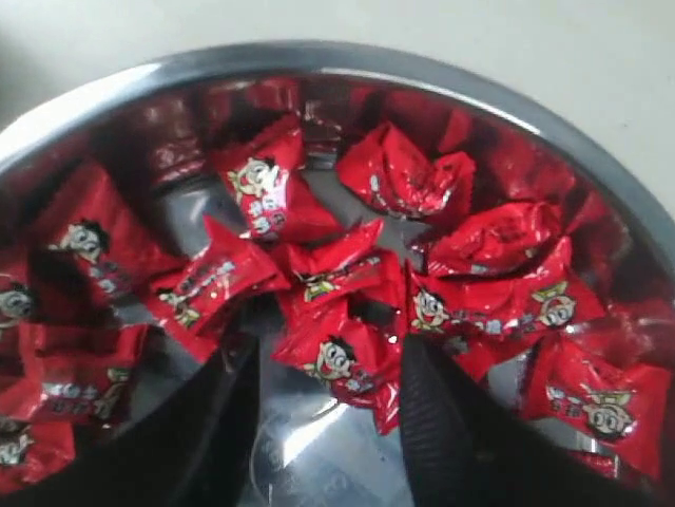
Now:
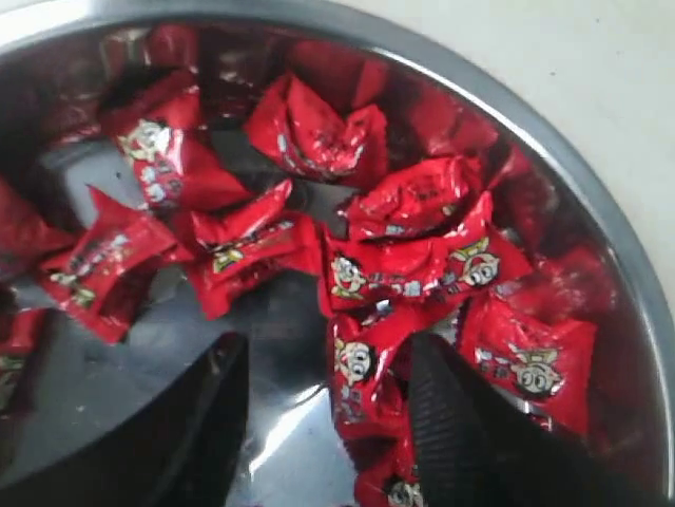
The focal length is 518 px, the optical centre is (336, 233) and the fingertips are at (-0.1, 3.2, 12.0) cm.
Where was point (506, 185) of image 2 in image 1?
[583, 230]
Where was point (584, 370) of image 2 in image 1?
[657, 414]
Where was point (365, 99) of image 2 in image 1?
[453, 146]
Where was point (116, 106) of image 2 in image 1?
[228, 145]
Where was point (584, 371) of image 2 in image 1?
[657, 415]
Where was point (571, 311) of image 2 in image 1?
[641, 355]
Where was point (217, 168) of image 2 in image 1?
[315, 205]
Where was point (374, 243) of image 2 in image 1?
[454, 280]
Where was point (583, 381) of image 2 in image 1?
[656, 425]
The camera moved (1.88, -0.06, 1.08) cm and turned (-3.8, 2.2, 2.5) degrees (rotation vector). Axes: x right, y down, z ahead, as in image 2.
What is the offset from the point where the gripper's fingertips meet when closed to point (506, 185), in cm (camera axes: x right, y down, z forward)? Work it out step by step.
Same point in image 1: (583, 230)
Lens distortion: small
Without the rotation = (583, 230) rotated by (3.8, -2.2, -2.5) degrees = (559, 186)
Shift in x = 559 - 506 = 53 px
Pixels from centre = 559 - 336 = 223 px
Depth = (focal length · move right - pixels from centre · move ahead) / shift = (518 · 1.88 - 223 · 1.08) / 53 = (973.84 - 240.84) / 53 = 733 / 53 = 13.8 cm
Right of the camera = (x - centre x) · depth / focal length = (506 - 336) · 13.8 / 518 = 4.5 cm
Down from the camera = (y - centre y) · depth / focal length = (185 - 233) · 13.8 / 518 = -1.3 cm
From the fingertips = (right, down, depth) - fingertips = (4.5, -1.3, 13.8) - (-0.1, 3.2, 12.0) = (4.6, -4.5, 1.8) cm
Would the fingertips close on that exact spot? no
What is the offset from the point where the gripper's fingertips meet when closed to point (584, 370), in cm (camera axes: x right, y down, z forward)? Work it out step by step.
Same point in image 1: (657, 414)
Lens distortion: small
Without the rotation = (657, 414) rotated by (3.8, -2.2, -2.5) degrees = (631, 360)
Shift in x = 631 - 584 = 47 px
Pixels from centre = 631 - 336 = 295 px
Depth = (focal length · move right - pixels from centre · move ahead) / shift = (518 · 1.88 - 295 · 1.08) / 47 = (973.84 - 318.6) / 47 = 655.24 / 47 = 13.9 cm
Right of the camera = (x - centre x) · depth / focal length = (584 - 336) · 13.9 / 518 = 6.7 cm
Down from the camera = (y - centre y) · depth / focal length = (370 - 233) · 13.9 / 518 = 3.7 cm
From the fingertips = (right, down, depth) - fingertips = (6.7, 3.7, 13.9) - (-0.1, 3.2, 12.0) = (6.8, 0.5, 1.9) cm
Would the fingertips close on that exact spot? no
